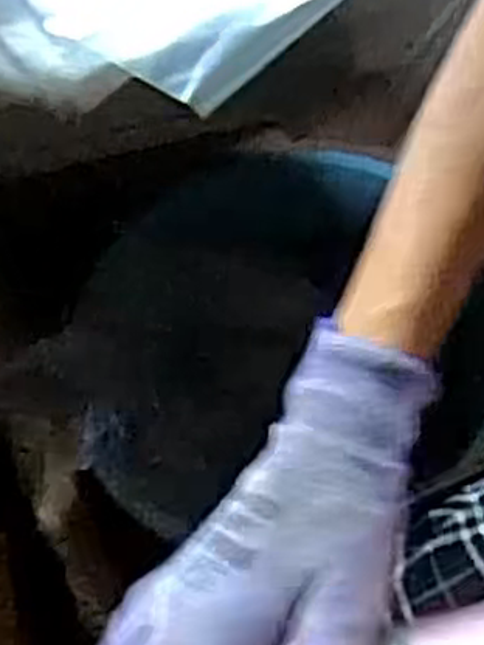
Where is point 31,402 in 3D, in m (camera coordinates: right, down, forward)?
(-0.137, 0.051, 0.731)

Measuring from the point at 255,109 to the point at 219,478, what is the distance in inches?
10.51

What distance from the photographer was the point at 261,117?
0.67 meters

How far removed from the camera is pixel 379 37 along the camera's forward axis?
61.7 cm

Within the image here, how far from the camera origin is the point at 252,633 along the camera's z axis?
35.7cm

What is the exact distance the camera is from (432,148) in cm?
42.1

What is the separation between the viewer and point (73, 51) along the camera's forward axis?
20.78 inches

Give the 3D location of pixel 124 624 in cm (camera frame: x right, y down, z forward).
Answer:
(-4.1, 10.8, 40.5)

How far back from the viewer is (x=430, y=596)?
19.06 inches

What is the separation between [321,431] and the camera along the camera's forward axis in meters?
0.38

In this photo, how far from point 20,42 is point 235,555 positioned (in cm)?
28.7

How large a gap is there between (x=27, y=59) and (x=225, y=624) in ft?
0.98

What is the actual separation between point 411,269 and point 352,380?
47mm

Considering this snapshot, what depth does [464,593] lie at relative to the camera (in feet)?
1.58

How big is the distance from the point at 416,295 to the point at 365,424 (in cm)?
5.0

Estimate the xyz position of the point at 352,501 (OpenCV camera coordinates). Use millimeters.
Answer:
(38, 60, 368)

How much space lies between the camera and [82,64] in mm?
528
